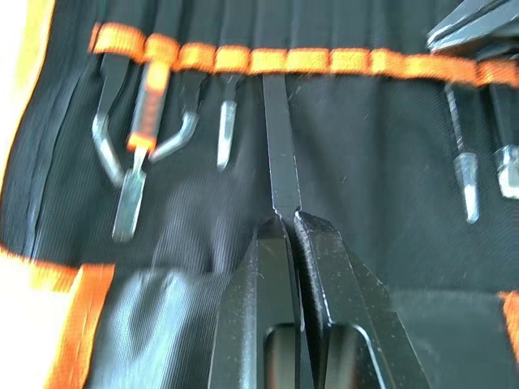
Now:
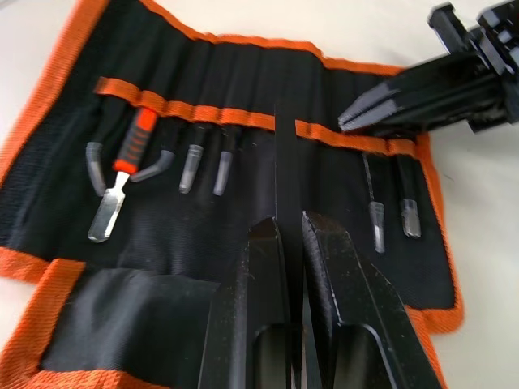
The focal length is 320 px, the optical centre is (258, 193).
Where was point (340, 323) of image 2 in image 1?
on the gripper
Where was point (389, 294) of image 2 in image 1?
on the gripper
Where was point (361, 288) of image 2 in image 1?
on the gripper
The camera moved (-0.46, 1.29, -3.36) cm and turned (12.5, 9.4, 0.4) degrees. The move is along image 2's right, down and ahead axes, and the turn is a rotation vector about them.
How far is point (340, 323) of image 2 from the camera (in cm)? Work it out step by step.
Match in image 1: it moves with the camera, so can't triangulate
Depth ≈ 5.7 cm
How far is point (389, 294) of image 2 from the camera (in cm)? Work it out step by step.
Match in image 1: it moves with the camera, so can't triangulate
Depth ≈ 6.3 cm
